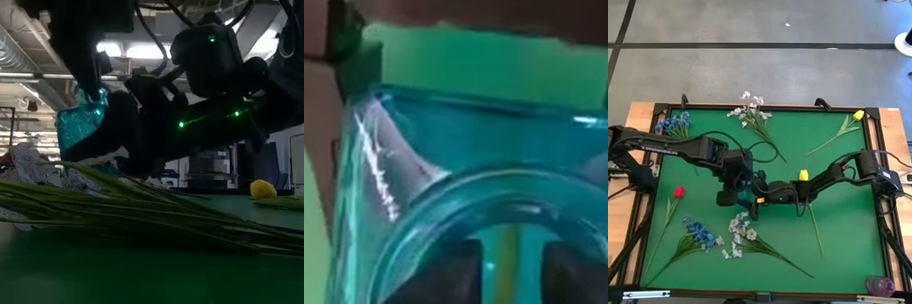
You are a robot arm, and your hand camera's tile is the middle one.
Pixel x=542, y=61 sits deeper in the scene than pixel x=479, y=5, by 0.147 m.
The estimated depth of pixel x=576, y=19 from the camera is 0.107 m.
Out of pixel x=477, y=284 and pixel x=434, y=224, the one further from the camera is pixel x=434, y=224.
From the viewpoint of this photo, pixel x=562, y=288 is 0.089 m away.
